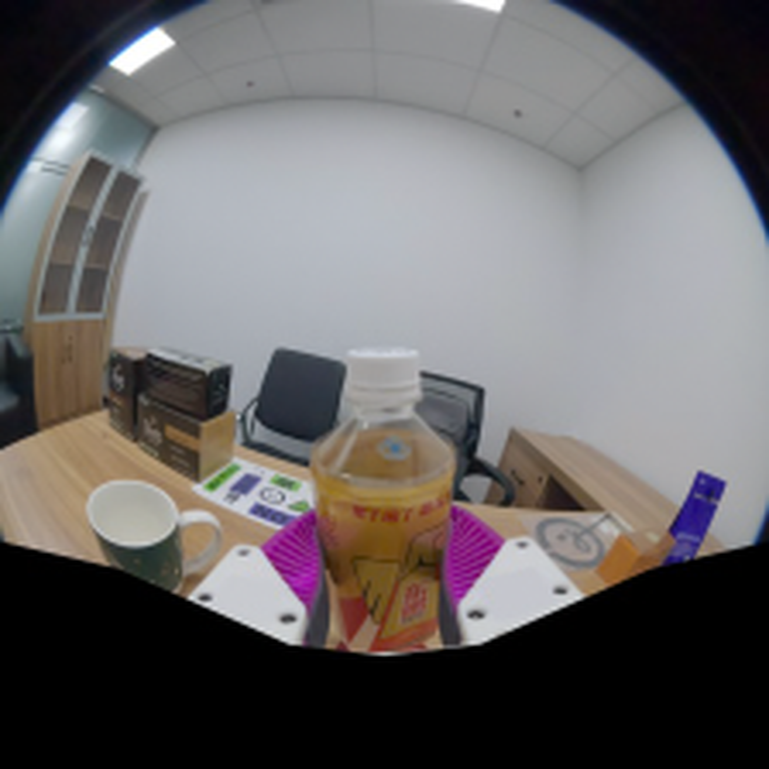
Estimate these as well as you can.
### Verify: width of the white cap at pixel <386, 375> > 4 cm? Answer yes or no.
No

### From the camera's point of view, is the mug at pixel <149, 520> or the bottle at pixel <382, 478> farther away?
The mug

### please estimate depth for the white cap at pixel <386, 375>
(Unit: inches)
3.9 in

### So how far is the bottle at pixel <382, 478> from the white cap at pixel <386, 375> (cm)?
3.4 cm

